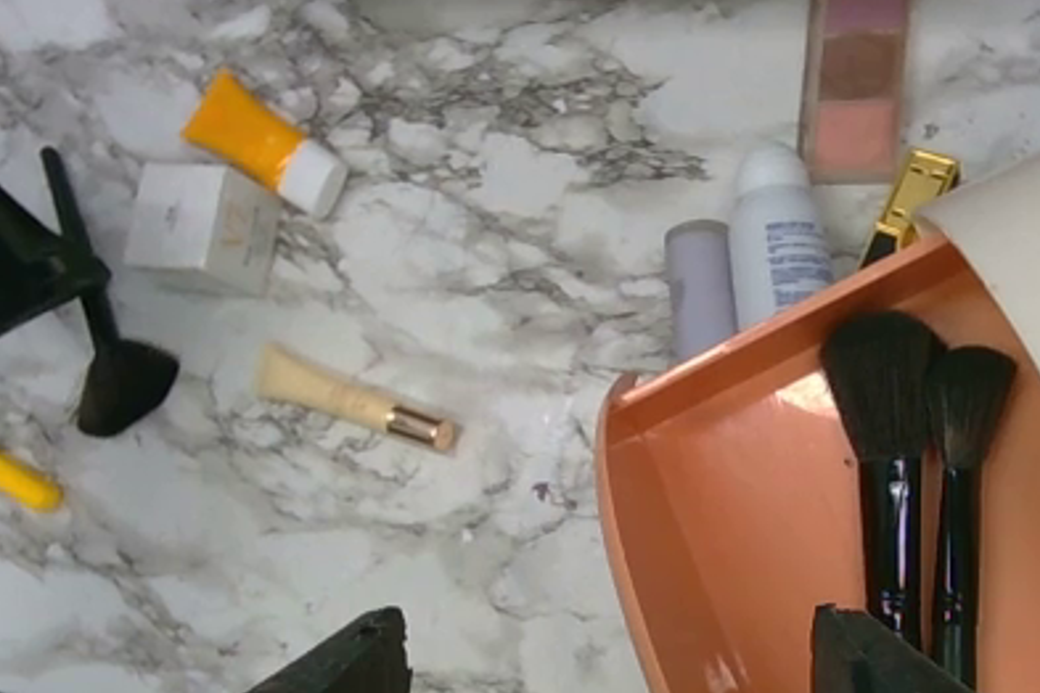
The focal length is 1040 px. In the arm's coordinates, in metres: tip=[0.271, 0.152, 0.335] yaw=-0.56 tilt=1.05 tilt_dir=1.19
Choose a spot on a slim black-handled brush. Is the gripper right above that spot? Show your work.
Slim black-handled brush: pixel (877, 358)
Going straight down, the gripper lands at: (801, 643)
Gap right in the picture ≈ 0.028 m
Gap up in the picture ≈ 0.073 m
Picture right, in the arm's axes = (cos(yaw), sin(yaw)) = (cos(-0.56), sin(-0.56)) = (0.847, -0.531)
Picture up, in the arm's axes = (-sin(yaw), cos(yaw)) = (0.531, 0.847)
Move = gap right × picture right + gap up × picture up = 0.028 × (0.847, -0.531) + 0.073 × (0.531, 0.847) = (0.062, 0.047) m
New position = tip + move = (0.271, 0.152) + (0.062, 0.047) = (0.333, 0.199) m
Distance to move = √(0.062² + 0.047²) = 0.078 m
Lined up (within 0.02 m)? 0.078 ≥ 0.02, so no
